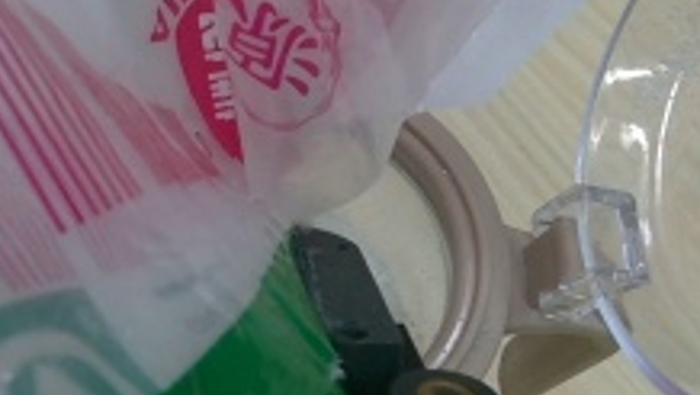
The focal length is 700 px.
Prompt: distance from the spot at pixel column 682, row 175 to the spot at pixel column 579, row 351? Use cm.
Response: Estimated: 14.2 centimeters.

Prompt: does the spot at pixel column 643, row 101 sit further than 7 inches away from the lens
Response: no

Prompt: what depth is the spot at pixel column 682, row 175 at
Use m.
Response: It's 0.269 meters away.

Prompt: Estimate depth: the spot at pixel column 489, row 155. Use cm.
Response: 25.5 centimeters.

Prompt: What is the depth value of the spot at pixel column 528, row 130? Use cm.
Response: 26.4 centimeters, roughly.

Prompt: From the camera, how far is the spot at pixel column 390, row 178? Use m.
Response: Estimated at 0.129 meters.

